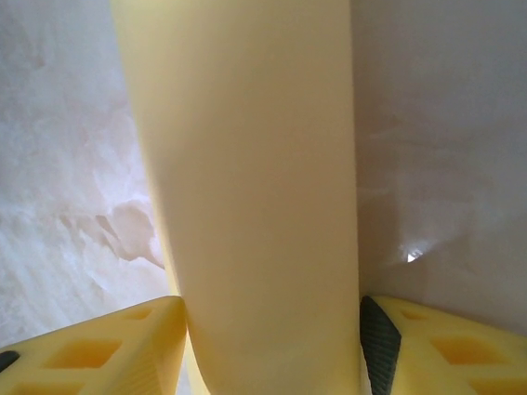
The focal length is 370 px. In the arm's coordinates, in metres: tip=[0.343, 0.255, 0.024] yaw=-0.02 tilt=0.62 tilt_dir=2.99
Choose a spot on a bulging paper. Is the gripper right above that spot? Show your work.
Bulging paper: at (256, 135)
Spot straight below the gripper: (276, 314)
Gap right in the image ≈ -0.001 m
Gap up in the image ≈ 0.048 m
Image right, in the arm's axes = (cos(yaw), sin(yaw)) = (cos(-0.02), sin(-0.02)) = (1.000, -0.020)
Image up, in the arm's axes = (-sin(yaw), cos(yaw)) = (0.020, 1.000)
Move = gap right × image right + gap up × image up = -0.001 × (1.000, -0.020) + 0.048 × (0.020, 1.000) = (0.000, 0.048) m
New position = tip + move = (0.343, 0.255) + (0.000, 0.048) = (0.343, 0.303) m
Length of the move = √(0.000² + 0.048²) = 0.048 m
Lined up (within 0.02 m)? 0.048 ≥ 0.02, so no
